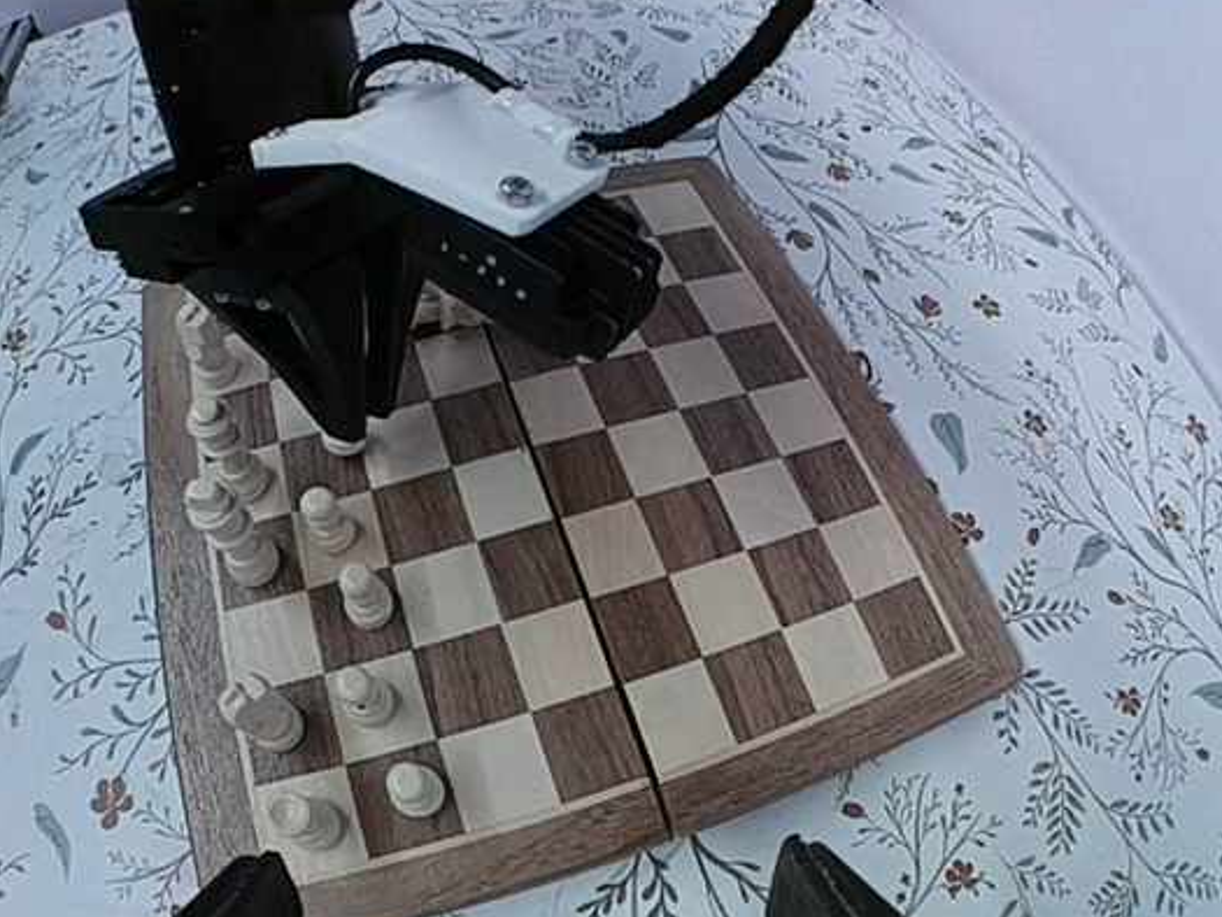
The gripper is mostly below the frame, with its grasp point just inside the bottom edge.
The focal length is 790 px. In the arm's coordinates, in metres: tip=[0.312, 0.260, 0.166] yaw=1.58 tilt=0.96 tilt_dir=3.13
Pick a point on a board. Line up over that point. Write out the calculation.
Board: at (671, 562)
Where the gripper would land: (520, 899)
Error right in the image: about 0.053 m
Error up in the image: about 0.108 m
Image right, in the arm's axes = (cos(yaw), sin(yaw)) = (cos(1.58), sin(1.58)) = (-0.009, 1.000)
Image up, in the arm's axes = (-sin(yaw), cos(yaw)) = (-1.000, -0.009)
Move = error right * image right + error up * image up = 0.053 * (-0.009, 1.000) + 0.108 * (-1.000, -0.009) = (-0.108, 0.052) m
Target = tip + move = (0.312, 0.260) + (-0.108, 0.052) = (0.204, 0.312) m
Distance to move = sqrt((-0.108)^2 + 0.052^2) = 0.120 m
Lined up before moving (within 0.02 m)? 0.120 >= 0.02, so no
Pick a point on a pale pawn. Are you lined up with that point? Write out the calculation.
Pale pawn: at (366, 596)
Where the gripper would land: (520, 899)
Error right in the image: about -0.046 m
Error up in the image: about 0.092 m
Image right, in the arm's axes = (cos(yaw), sin(yaw)) = (cos(1.58), sin(1.58)) = (-0.009, 1.000)
Image up, in the arm's axes = (-sin(yaw), cos(yaw)) = (-1.000, -0.009)
Move = error right * image right + error up * image up = -0.046 * (-0.009, 1.000) + 0.092 * (-1.000, -0.009) = (-0.092, -0.047) m
Target = tip + move = (0.312, 0.260) + (-0.092, -0.047) = (0.220, 0.213) m
Distance to move = sqrt((-0.092)^2 + (-0.047)^2) = 0.103 m
Lined up (within 0.02 m)? 0.103 >= 0.02, so no
